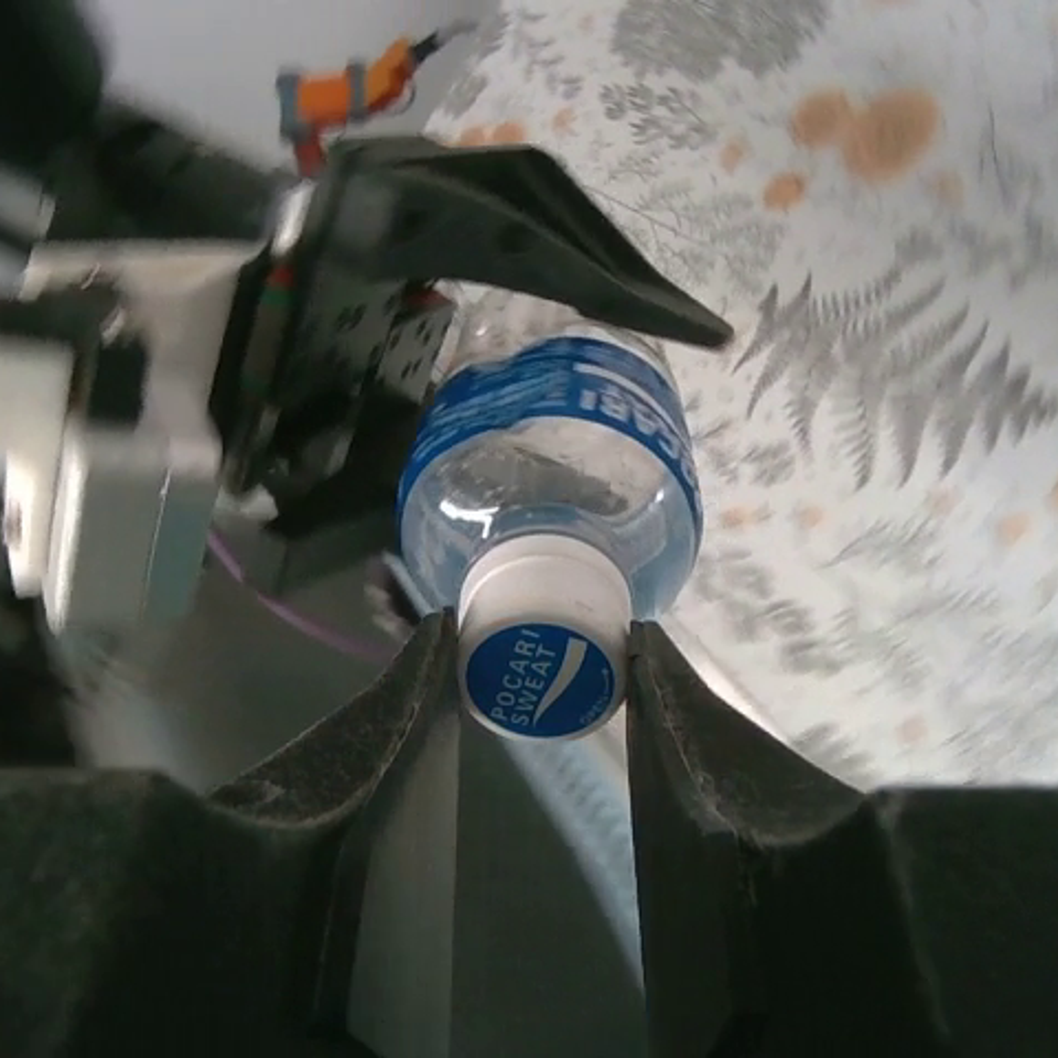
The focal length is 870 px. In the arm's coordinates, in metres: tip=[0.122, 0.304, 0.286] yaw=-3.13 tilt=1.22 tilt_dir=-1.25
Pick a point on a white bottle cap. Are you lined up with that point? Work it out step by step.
White bottle cap: pixel (545, 600)
Where the gripper would land if lowered straight down: (988, 694)
Gap right in the image ≈ 0.009 m, ignoring height (the point only appears left of the landing spot because of the viewpoint)
Gap up in the image ≈ 0.005 m
Image right, in the arm's axes = (cos(yaw), sin(yaw)) = (cos(-3.13), sin(-3.13)) = (-1.000, -0.012)
Image up, in the arm's axes = (-sin(yaw), cos(yaw)) = (0.012, -1.000)
Move = gap right · image right + gap up · image up = 0.009 · (-1.000, -0.012) + 0.005 · (0.012, -1.000) = (-0.009, -0.005) m
Goal = tip + move = (0.122, 0.304) + (-0.009, -0.005) = (0.113, 0.299) m
Distance to move = √((-0.009)² + (-0.005)²) = 0.010 m
Lined up (within 0.02 m)? 0.010 < 0.02, so yes
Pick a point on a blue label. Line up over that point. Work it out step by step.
Blue label: pixel (541, 682)
Where the gripper would land if lowered straight down: (988, 694)
Gap right in the image ≈ 0.005 m, ignoring height (the point only appears left of the landing spot because of the viewpoint)
Gap up in the image ≈ -0.008 m
Image right, in the arm's axes = (cos(yaw), sin(yaw)) = (cos(-3.13), sin(-3.13)) = (-1.000, -0.012)
Image up, in the arm's axes = (-sin(yaw), cos(yaw)) = (0.012, -1.000)
Move = gap right · image right + gap up · image up = 0.005 · (-1.000, -0.012) + (-0.008) · (0.012, -1.000) = (-0.005, 0.008) m
Goal = tip + move = (0.122, 0.304) + (-0.005, 0.008) = (0.117, 0.312) m
Distance to move = √((-0.005)² + 0.008²) = 0.009 m
Lined up before the move (within 0.02 m)? 0.009 < 0.02, so yes
